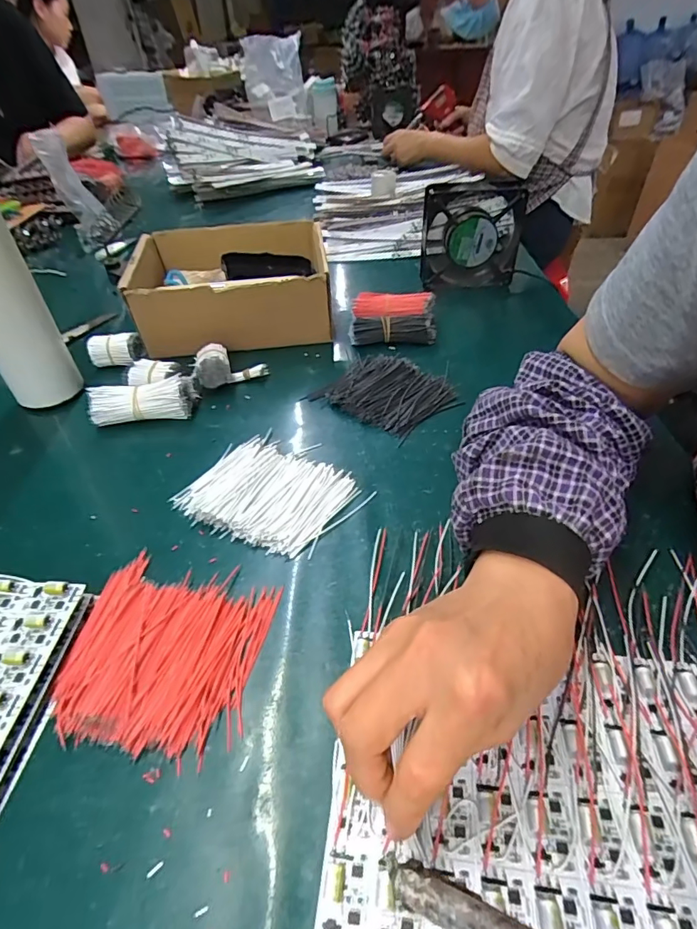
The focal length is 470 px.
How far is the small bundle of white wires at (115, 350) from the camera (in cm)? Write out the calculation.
Edge pixels: (87, 353), (144, 347)
True size: about 6.3 cm
Size in pixels = sqrt((144 - 87)^2 + (353 - 347)^2) = 57 px
Depth = focal length * true size / size in pixels = 470 * 6.3 / 57 = 51.9 cm
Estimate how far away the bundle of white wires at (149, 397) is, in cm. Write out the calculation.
Edge pixels: (88, 405), (198, 395)
True size: about 10.8 cm
Size in pixels = sqrt((198 - 88)^2 + (405 - 395)^2) = 110 px
Depth = focal length * true size / size in pixels = 470 * 10.8 / 110 = 46.1 cm
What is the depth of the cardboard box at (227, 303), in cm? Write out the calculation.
Edge pixels: (118, 288), (328, 270)
True size: about 25.1 cm
Size in pixels = sqrt((328 - 118)^2 + (288 - 270)^2) = 211 px
Depth = focal length * true size / size in pixels = 470 * 25.1 / 211 = 55.9 cm
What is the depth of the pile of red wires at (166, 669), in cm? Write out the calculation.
Edge pixels: (187, 579), (134, 758)
True size: about 11.3 cm
Size in pixels = sqrt((187 - 134)^2 + (758 - 579)^2) = 187 px
Depth = focal length * true size / size in pixels = 470 * 11.3 / 187 = 28.4 cm
